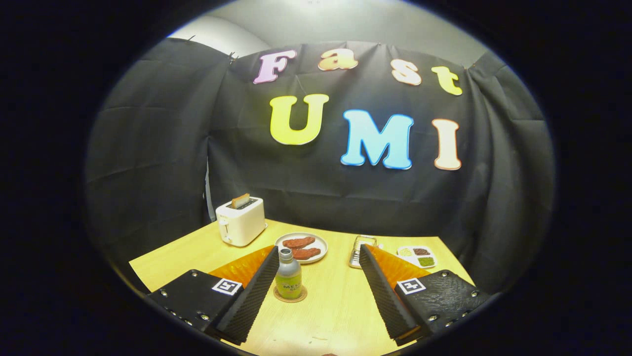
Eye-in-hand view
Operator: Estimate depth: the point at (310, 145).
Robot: roughly 75.6 centimetres
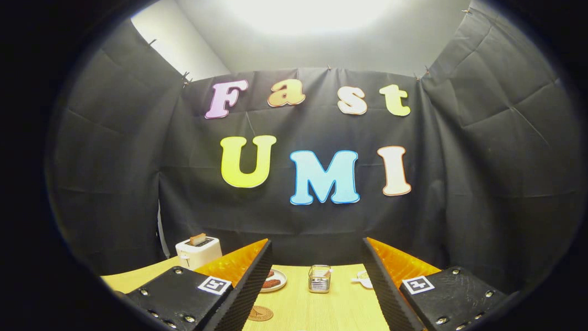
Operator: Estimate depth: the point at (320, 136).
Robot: roughly 91.1 centimetres
